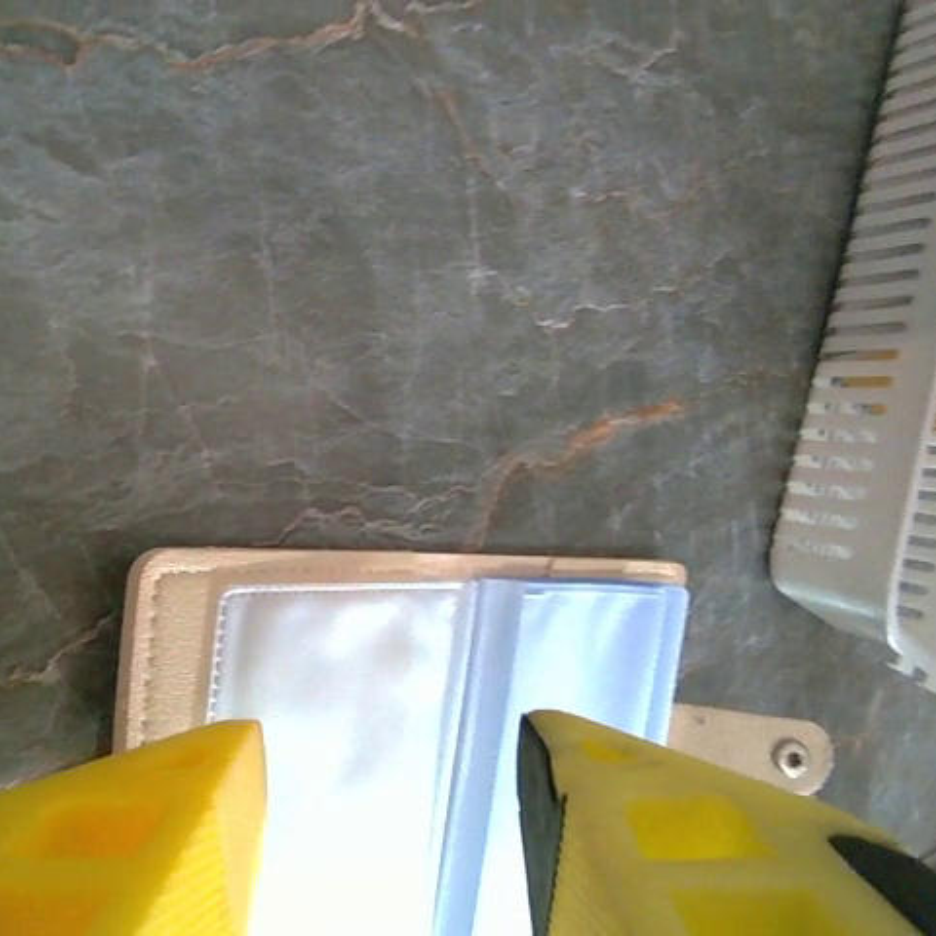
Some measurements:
### How much reach is still needed along the approach axis to get level with the beige card holder @ (178, 585)? (in centimeters)
I'd say 2.7 centimeters.

### Current distance from fingertips to the white tray @ (888, 521)? (in centimeters)
My estimate: 20.4 centimeters.

### What horizontal-and-vertical displacement aligns the gripper with the beige card holder @ (178, 585)? (in centimeters)
Correction is 3.2 centimeters left and 0.6 centimeters up.

